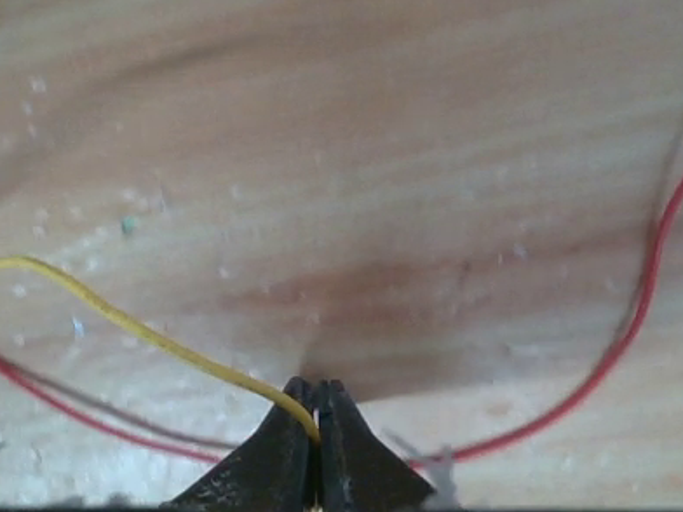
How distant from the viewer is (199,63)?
0.430ft

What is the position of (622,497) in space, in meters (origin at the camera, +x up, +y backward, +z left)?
(-0.057, -0.156, -0.066)

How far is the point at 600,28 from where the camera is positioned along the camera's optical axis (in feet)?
0.417

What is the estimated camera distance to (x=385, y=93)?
0.132 m

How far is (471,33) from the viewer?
0.420 ft

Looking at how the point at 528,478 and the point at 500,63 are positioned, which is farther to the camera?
the point at 528,478

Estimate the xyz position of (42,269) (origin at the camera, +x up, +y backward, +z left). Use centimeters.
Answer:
(-0.3, -14.3, 6.4)

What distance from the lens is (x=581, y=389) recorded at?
0.148m

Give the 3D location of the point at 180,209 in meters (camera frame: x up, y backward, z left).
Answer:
(0.009, -0.140, 0.033)

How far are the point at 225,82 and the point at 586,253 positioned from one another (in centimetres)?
7.9

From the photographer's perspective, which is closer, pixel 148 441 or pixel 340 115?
pixel 340 115

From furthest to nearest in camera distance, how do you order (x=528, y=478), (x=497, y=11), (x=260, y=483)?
(x=528, y=478)
(x=497, y=11)
(x=260, y=483)

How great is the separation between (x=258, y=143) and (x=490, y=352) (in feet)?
0.216

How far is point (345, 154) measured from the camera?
0.135 metres

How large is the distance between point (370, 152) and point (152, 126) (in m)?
0.043

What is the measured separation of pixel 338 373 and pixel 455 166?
5.1cm

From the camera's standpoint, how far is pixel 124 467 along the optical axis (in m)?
0.159

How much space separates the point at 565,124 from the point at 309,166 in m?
0.050

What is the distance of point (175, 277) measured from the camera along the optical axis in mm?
144

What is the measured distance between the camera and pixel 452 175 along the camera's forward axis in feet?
0.445

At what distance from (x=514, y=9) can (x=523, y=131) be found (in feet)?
0.072

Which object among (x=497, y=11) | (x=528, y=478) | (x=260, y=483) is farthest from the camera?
(x=528, y=478)
